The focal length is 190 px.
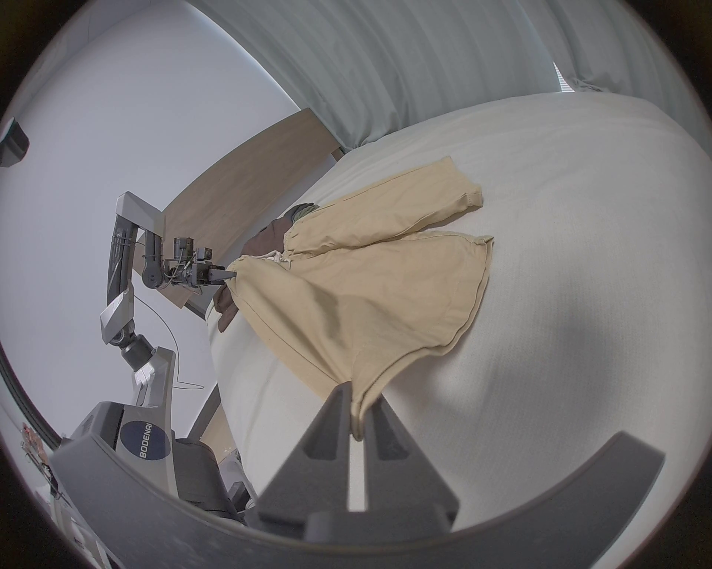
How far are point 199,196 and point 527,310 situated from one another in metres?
1.241

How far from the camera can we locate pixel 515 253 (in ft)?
0.501

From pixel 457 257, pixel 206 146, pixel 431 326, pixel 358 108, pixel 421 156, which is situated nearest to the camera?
pixel 431 326

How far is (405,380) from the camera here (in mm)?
151

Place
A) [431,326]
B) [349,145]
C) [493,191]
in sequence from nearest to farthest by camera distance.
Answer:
[431,326] → [493,191] → [349,145]

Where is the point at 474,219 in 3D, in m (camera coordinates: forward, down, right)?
(0.210, -0.082, 0.150)

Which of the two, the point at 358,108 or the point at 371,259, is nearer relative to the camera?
the point at 371,259

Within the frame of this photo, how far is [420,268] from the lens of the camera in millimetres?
200

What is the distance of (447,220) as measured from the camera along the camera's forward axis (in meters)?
0.238

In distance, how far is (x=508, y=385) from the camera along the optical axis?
0.335ft

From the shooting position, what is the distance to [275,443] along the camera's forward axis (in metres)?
0.174

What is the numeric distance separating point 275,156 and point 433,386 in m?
1.349

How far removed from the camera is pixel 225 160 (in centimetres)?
82.2

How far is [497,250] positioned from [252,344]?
1.366 feet

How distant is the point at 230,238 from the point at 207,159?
1.641ft

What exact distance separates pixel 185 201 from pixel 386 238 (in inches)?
42.24

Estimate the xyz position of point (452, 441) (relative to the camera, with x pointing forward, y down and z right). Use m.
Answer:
(0.101, 0.109, 0.068)

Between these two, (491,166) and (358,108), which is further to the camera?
(358,108)

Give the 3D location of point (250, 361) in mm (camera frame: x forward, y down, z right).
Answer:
(308, 139, -190)

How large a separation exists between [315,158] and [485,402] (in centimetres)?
147.5

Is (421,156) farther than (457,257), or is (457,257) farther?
(421,156)

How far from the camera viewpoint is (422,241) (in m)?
0.226

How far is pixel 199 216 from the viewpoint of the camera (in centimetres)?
78.2
